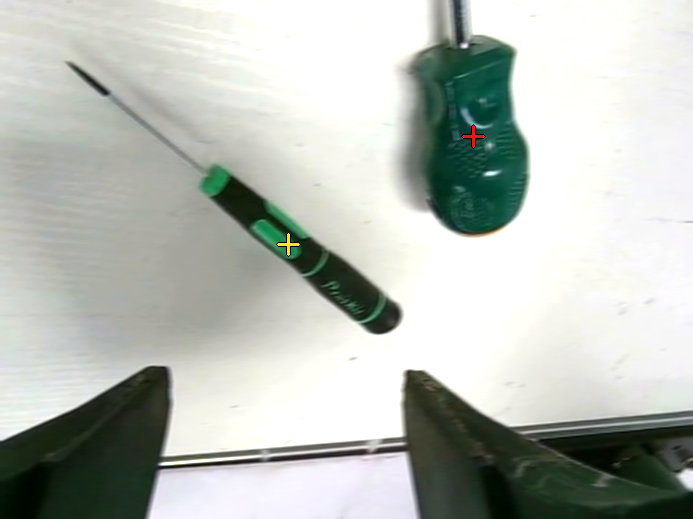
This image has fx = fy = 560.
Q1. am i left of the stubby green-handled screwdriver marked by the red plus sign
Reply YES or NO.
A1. YES

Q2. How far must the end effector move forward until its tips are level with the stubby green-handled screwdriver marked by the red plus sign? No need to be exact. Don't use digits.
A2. sixty-six millimetres

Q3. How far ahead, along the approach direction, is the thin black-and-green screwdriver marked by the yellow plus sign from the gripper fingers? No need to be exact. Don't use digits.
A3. fifty-nine millimetres

